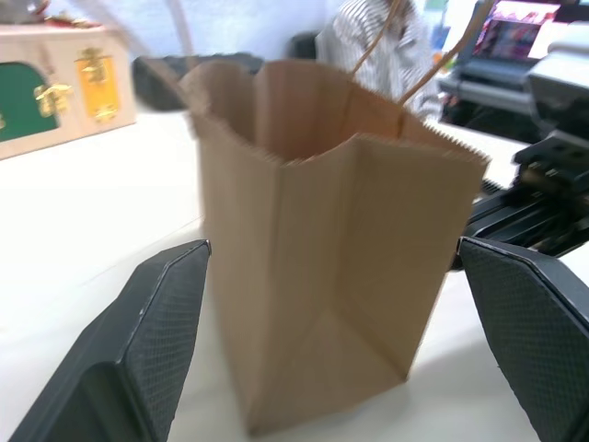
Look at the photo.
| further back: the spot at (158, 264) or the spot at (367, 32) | The spot at (367, 32) |
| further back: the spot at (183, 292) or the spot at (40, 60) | The spot at (40, 60) |
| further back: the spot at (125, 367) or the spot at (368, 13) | The spot at (368, 13) |
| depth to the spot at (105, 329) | 6.1 cm |
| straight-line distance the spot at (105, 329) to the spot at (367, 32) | 95.8 cm |
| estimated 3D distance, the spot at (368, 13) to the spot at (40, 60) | 70.1 cm |
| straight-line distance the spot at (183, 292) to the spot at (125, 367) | 2.5 cm |
